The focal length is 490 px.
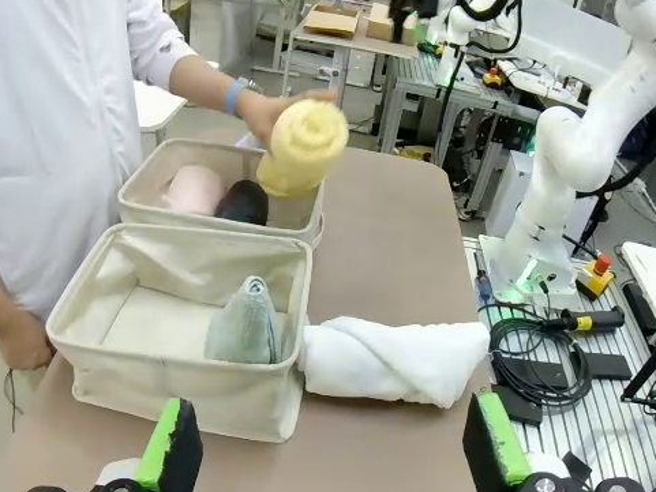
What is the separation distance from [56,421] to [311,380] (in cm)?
32.0

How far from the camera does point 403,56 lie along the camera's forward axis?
219.9 centimetres

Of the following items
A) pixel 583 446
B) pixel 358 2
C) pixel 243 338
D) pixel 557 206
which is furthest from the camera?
pixel 358 2

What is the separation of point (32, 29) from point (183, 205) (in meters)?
0.357

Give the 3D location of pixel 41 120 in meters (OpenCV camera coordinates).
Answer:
(-0.368, -0.167, 0.552)

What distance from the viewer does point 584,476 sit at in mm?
682

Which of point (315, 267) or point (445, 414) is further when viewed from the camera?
point (315, 267)

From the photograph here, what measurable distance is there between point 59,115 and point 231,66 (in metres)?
3.954

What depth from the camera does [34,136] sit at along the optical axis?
553mm

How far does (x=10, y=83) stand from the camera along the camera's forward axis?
497mm

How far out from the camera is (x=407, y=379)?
1.890 ft

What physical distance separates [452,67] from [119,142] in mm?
2125

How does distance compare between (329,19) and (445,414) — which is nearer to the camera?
(445,414)

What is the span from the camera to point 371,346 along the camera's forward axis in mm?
581

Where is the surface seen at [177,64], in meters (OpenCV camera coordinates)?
(-0.244, -0.300, 0.749)

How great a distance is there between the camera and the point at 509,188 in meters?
2.406

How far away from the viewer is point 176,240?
2.092 feet

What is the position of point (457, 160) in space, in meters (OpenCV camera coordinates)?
(0.780, -0.523, 2.887)

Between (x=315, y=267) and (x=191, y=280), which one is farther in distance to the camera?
(x=315, y=267)

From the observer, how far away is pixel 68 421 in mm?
510

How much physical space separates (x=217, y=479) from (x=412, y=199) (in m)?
0.709

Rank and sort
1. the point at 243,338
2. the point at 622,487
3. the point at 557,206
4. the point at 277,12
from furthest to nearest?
the point at 277,12
the point at 557,206
the point at 243,338
the point at 622,487

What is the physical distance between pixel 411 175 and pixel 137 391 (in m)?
0.801
